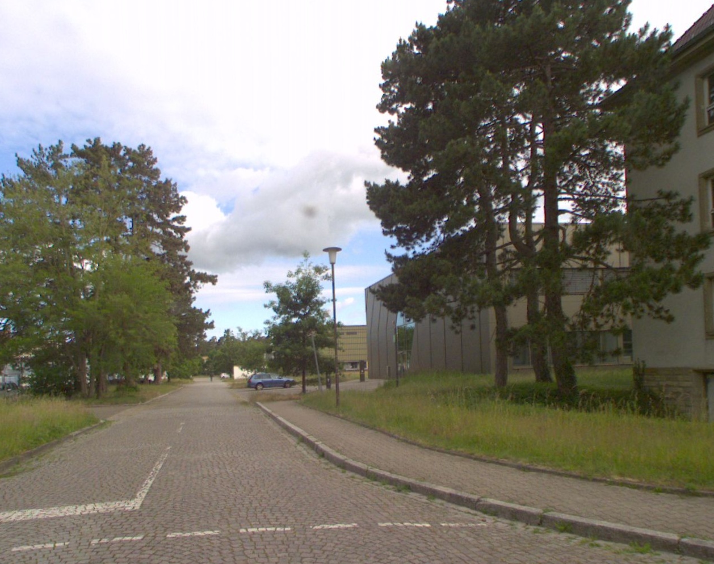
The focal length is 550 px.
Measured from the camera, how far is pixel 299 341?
29064 mm

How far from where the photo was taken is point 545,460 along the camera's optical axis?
25.9 feet

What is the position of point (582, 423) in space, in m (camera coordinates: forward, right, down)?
(9.93, 3.90, 2.50)

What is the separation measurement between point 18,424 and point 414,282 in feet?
44.3

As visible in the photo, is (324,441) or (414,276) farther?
(414,276)

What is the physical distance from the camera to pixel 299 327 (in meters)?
29.0

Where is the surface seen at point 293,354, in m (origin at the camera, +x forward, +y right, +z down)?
(27.43, -3.33, 3.64)

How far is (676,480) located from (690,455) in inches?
26.5

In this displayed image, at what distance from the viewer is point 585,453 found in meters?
7.92

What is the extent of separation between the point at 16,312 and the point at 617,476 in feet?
104

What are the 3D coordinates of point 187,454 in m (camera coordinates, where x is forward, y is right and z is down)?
(9.98, -3.30, 3.25)

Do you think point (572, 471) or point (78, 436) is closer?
point (572, 471)

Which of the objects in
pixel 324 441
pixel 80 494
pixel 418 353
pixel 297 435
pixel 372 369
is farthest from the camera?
pixel 372 369

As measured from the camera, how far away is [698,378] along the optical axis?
20.8 m

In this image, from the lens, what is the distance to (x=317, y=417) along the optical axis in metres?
16.6

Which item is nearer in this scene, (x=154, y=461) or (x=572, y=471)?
(x=572, y=471)

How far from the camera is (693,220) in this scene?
1919 centimetres

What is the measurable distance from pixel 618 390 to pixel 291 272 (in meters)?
17.1

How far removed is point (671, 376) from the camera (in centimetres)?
2182

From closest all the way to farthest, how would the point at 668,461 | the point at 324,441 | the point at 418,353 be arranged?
the point at 668,461
the point at 324,441
the point at 418,353

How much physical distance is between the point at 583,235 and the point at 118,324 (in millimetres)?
22691

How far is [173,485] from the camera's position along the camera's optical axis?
7142 mm

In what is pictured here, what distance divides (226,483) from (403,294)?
554 inches
